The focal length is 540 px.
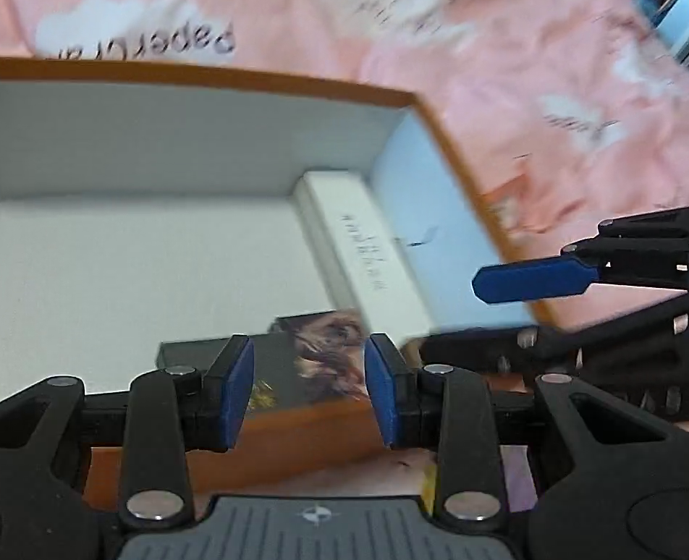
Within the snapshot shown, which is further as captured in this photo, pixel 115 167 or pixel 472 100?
pixel 472 100

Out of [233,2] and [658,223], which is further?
[233,2]

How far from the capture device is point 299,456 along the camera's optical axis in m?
0.258

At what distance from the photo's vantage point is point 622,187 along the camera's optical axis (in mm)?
525

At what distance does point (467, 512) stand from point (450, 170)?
31.1cm

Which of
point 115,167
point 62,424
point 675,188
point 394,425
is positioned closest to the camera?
point 62,424

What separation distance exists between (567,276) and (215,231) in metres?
0.244

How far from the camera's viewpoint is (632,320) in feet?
0.508

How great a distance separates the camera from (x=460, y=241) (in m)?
0.348

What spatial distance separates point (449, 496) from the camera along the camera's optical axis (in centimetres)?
6.6

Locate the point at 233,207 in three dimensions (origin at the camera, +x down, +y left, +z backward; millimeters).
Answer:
(-53, 82, -390)

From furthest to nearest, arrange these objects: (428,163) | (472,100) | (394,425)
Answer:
(472,100), (428,163), (394,425)

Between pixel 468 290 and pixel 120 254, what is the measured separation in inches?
8.92

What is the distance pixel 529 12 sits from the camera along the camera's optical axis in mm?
747

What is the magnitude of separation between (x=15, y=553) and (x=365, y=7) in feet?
2.010

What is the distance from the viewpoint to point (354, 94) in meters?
0.353

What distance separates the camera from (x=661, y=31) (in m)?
2.681

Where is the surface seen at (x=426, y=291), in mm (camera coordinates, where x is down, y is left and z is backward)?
(8, -58, -383)

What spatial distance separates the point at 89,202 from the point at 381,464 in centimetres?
25.8

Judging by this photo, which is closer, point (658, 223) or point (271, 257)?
point (658, 223)

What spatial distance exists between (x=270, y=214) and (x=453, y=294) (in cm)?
14.8

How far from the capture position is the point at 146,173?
13.57 inches

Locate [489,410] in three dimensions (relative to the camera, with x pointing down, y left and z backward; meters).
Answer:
(0.023, -0.025, -0.089)
